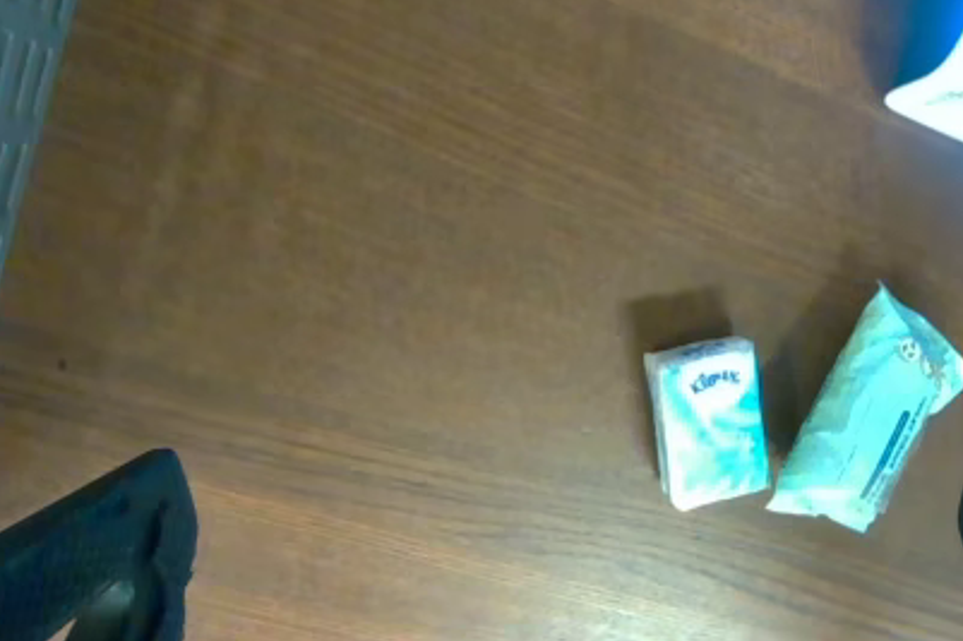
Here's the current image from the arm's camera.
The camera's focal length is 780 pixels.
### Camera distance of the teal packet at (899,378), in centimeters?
I'd estimate 40.0 cm.

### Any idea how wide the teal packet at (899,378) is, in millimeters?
It's about 53 mm across.

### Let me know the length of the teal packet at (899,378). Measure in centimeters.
12.0 cm.

